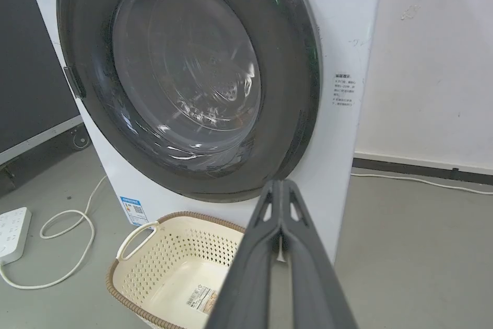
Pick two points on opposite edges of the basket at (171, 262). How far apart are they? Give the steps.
Physical size ≈ 25.9 cm
Edge pixels: (146, 323), (193, 213)
Size in the image = √((193 - 146)² + (323 - 213)²) = 120 px
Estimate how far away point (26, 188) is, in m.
1.02
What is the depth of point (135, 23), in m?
0.45
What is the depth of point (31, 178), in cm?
108.3
